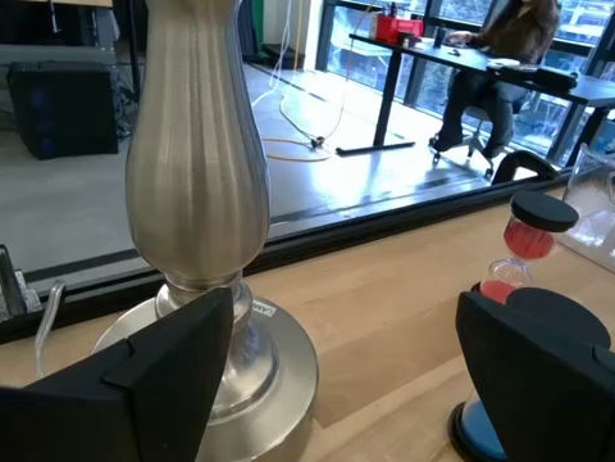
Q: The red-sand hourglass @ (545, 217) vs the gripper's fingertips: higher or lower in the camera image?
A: In the camera image, the red-sand hourglass @ (545, 217) appears higher than the gripper's fingertips.
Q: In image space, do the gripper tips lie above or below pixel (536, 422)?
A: The gripper tips appear above pixel (536, 422) in the photo.
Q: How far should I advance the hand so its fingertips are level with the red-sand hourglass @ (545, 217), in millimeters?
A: The approach-axis offset between the TCP and the red-sand hourglass @ (545, 217) is 179 millimeters.
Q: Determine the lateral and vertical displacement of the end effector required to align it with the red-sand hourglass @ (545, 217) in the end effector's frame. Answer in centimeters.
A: The in-plane displacement from the gripper axis to the red-sand hourglass @ (545, 217) amounts to 15.7 centimeters to the right and 3.1 centimeters down.
